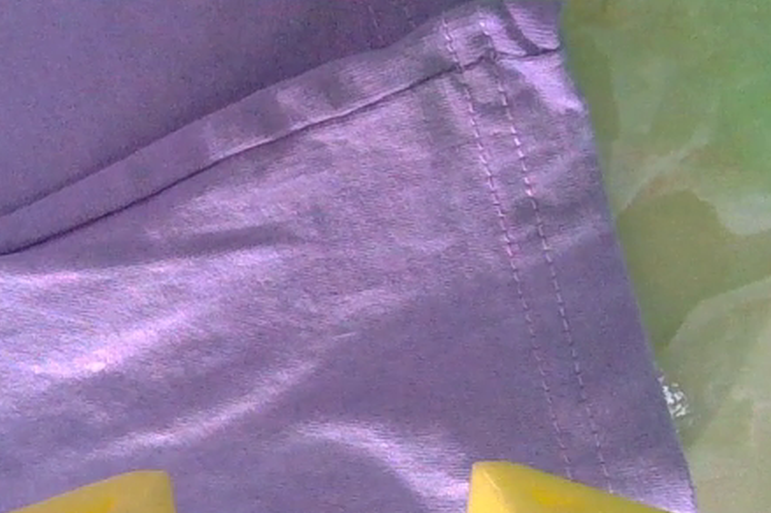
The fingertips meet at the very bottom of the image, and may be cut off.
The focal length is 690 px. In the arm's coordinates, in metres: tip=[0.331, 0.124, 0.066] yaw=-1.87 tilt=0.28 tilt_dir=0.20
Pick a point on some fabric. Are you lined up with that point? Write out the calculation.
Fabric: at (345, 292)
Where the gripper would land: (353, 354)
Gap right in the picture: about -0.001 m
Gap up in the picture: about 0.014 m
Picture right, in the arm's axes = (cos(yaw), sin(yaw)) = (cos(-1.87), sin(-1.87)) = (-0.295, -0.956)
Picture up, in the arm's axes = (-sin(yaw), cos(yaw)) = (0.956, -0.295)
Move = gap right * picture right + gap up * picture up = -0.001 * (-0.295, -0.956) + 0.014 * (0.956, -0.295) = (0.014, -0.003) m
New position = tip + move = (0.331, 0.124) + (0.014, -0.003) = (0.345, 0.121) m
Distance to move = sqrt(0.014^2 + (-0.003)^2) = 0.014 m
Lined up (within 0.02 m)? 0.014 < 0.02, so yes
